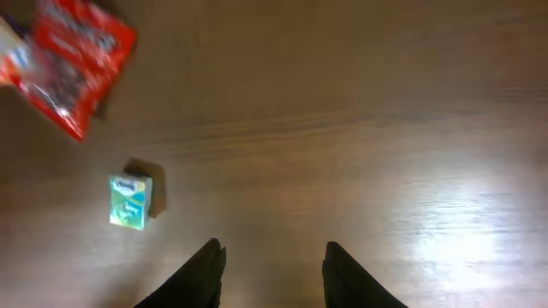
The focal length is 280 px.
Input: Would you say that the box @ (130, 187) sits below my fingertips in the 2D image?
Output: no
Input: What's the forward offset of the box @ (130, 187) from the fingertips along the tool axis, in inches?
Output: about 10.0 inches
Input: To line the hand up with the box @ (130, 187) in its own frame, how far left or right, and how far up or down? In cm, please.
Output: 19.7 centimeters left, 13.1 centimeters down
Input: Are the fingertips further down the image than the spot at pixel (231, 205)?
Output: yes
